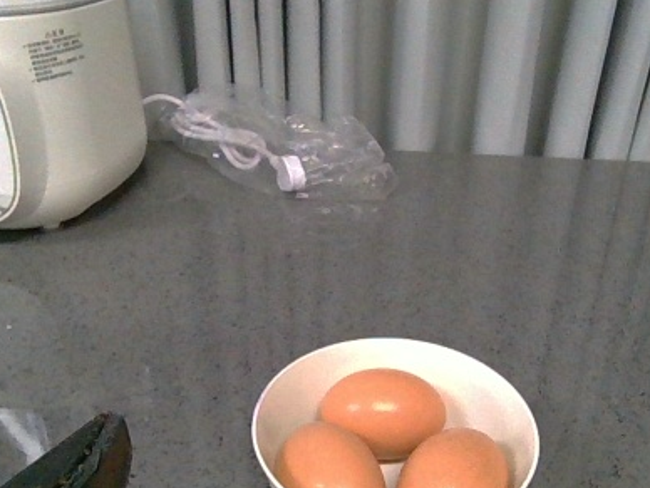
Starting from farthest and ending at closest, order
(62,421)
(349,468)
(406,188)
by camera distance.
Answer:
1. (406,188)
2. (62,421)
3. (349,468)

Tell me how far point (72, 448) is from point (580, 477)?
0.931 feet

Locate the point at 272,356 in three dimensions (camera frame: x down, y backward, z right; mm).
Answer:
(67, -394, -31)

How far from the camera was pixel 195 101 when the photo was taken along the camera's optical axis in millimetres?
711

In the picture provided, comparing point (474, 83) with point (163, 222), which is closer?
point (163, 222)

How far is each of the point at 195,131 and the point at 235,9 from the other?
127mm

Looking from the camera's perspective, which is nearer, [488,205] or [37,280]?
[37,280]

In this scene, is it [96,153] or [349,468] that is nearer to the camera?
[349,468]

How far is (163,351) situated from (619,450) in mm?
258

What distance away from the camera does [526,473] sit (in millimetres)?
257

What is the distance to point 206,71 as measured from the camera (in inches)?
28.08

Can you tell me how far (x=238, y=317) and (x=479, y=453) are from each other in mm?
211

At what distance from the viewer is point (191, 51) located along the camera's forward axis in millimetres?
723

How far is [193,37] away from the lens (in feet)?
2.336

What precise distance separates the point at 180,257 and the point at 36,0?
20.0 centimetres

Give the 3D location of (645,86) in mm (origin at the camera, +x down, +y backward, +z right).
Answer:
(-162, -692, 331)

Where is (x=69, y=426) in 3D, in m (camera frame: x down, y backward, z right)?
(0.095, -0.340, -0.132)

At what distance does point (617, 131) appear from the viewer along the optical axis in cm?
70.8

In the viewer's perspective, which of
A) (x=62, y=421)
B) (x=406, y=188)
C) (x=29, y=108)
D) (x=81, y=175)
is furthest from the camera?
(x=406, y=188)

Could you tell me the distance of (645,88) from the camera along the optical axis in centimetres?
69.3

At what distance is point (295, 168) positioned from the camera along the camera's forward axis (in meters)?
0.607

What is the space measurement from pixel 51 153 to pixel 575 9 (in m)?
0.506

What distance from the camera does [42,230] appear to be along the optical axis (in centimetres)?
55.0
